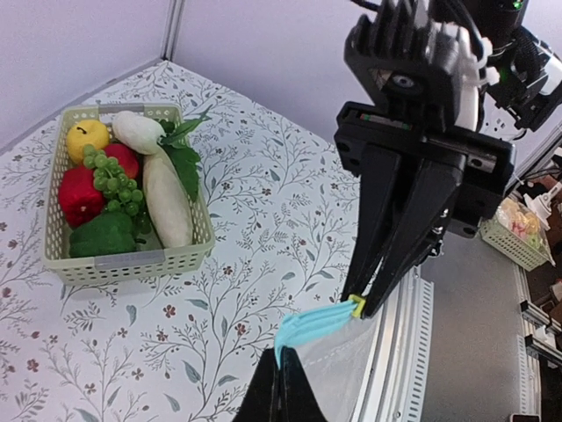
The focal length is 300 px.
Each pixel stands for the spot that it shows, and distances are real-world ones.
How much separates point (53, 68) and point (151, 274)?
1.500 ft

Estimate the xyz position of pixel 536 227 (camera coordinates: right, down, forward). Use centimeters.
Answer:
(82.4, 6.4, 71.0)

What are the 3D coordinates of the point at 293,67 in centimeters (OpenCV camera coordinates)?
(3.9, -34.8, 69.2)

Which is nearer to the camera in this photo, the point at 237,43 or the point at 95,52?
the point at 95,52

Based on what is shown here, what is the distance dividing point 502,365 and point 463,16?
723mm

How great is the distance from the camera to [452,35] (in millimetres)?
73

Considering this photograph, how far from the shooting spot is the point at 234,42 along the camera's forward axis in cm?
70.1

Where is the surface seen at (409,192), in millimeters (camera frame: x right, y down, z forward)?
(62, -7, 132)

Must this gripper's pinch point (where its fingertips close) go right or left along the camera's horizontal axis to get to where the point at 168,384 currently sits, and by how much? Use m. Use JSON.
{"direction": "left", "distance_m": 0.130}

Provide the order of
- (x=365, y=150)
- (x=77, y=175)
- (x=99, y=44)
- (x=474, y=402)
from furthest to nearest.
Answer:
(x=99, y=44) → (x=474, y=402) → (x=77, y=175) → (x=365, y=150)

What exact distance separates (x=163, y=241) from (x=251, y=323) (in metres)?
0.161

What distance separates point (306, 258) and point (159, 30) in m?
0.708

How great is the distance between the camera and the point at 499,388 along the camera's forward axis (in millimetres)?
433

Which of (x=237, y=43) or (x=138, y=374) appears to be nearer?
(x=138, y=374)

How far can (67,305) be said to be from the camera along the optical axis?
302 mm

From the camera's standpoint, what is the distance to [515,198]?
1.035 m

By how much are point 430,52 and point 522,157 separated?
801 millimetres

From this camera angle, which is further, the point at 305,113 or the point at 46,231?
the point at 305,113

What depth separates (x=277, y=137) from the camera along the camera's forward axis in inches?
26.26

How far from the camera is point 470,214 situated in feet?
0.509

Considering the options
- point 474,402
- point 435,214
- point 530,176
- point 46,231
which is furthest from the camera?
point 530,176

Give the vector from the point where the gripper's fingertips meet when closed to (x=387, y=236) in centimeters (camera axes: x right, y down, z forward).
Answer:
(5.6, -3.7, 5.3)

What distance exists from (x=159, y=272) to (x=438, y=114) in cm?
36.8

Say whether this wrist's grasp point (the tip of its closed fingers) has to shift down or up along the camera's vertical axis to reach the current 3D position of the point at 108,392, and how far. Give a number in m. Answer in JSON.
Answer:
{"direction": "down", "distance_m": 0.162}

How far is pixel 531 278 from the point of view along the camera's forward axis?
731 millimetres

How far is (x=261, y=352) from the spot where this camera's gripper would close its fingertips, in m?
0.303

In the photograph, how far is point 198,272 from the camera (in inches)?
15.90
